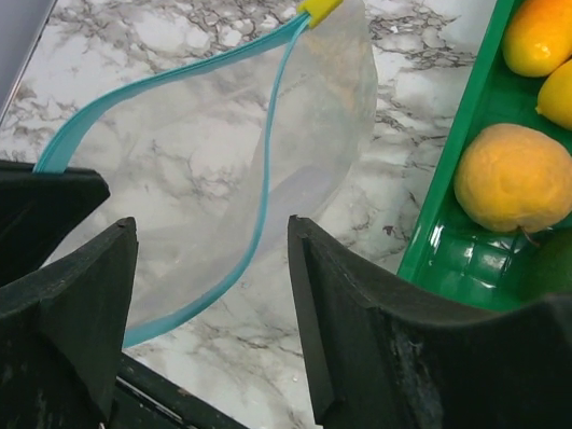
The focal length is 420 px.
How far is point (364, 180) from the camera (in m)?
0.389
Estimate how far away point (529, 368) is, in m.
0.035
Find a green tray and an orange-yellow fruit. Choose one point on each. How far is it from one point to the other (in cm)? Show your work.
Green tray: pixel (468, 263), depth ≈ 34.1 cm
Orange-yellow fruit: pixel (513, 176), depth ≈ 28.0 cm
Gap in the image plane ≈ 7.1 cm
Depth gap = 34.1 - 28.0 = 6.1 cm
Distance = √(gap in the image plane² + depth gap²) = √(7.1² + 6.1²) = 9.4 cm
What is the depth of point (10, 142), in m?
0.568
